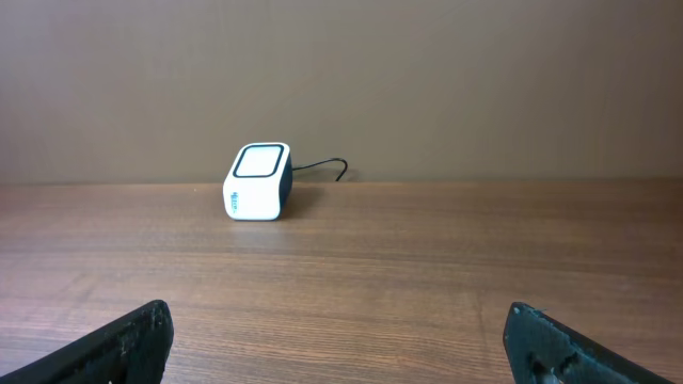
Query: Estimate the camera's range to the point at (160, 25).
A. 237 centimetres
B. 59 centimetres
C. 118 centimetres
Result: B
Query: Say how much deeper the point at (183, 134) sits than the point at (544, 258).
A. 131 centimetres
B. 27 centimetres
C. 60 centimetres
Result: B
Query: How far off is the point at (111, 170) from whoever took this picture?
A. 191 centimetres
B. 118 centimetres
C. 307 centimetres
D. 74 centimetres
Result: D
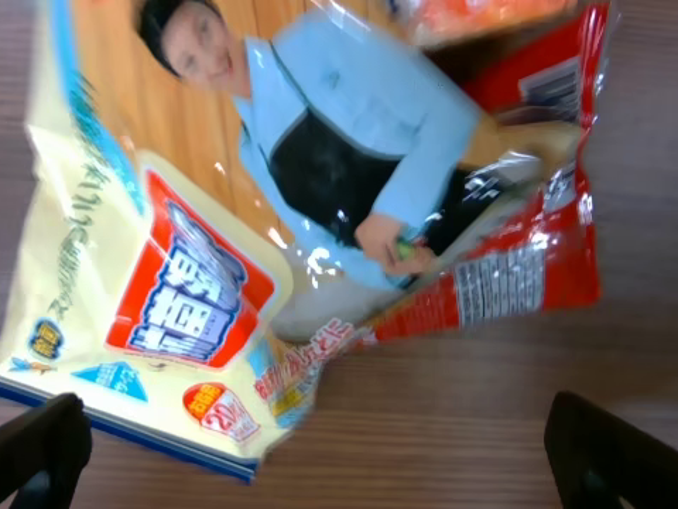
Query: Estimate the camera's range to the point at (12, 217).
A. 10 centimetres
B. 17 centimetres
Result: B
Query: Say how much deeper the point at (565, 382) sits than the point at (582, 147).
A. 2 centimetres
B. 11 centimetres
C. 24 centimetres
D. 5 centimetres
Result: D
Query: How far off is the point at (519, 362) from whoever took this picture?
A. 22 centimetres
B. 37 centimetres
C. 63 centimetres
D. 106 centimetres
Result: A
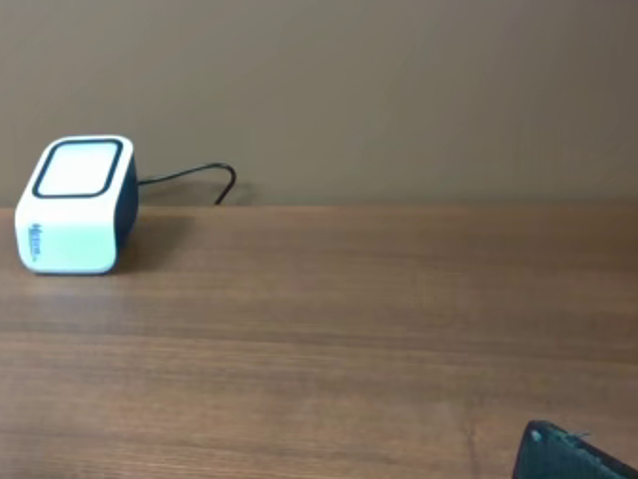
Query: Estimate the camera's range to the point at (360, 250).
A. 55 centimetres
B. 32 centimetres
C. 92 centimetres
Result: A
Query: How far off is the point at (103, 258) from whoever took this picture?
A. 50 centimetres
B. 30 centimetres
C. 17 centimetres
Result: A
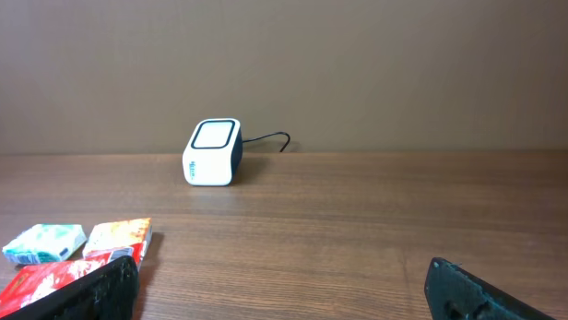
Query: Estimate the camera's range to the point at (96, 36).
A. 117 centimetres
B. 222 centimetres
C. 61 centimetres
D. 32 centimetres
Result: C
Query: How far off is the point at (159, 25) from whoever took this picture?
A. 59 centimetres
B. 94 centimetres
Result: A
